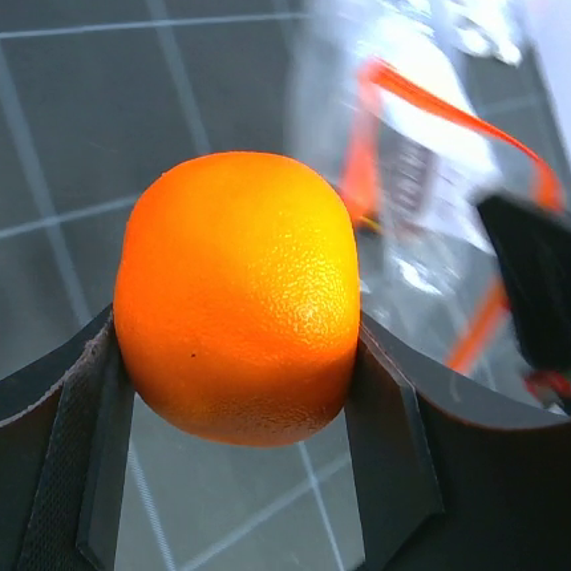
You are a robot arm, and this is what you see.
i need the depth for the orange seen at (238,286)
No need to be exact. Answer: ~0.10 metres
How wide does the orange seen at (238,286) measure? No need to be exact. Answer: ~0.05 metres
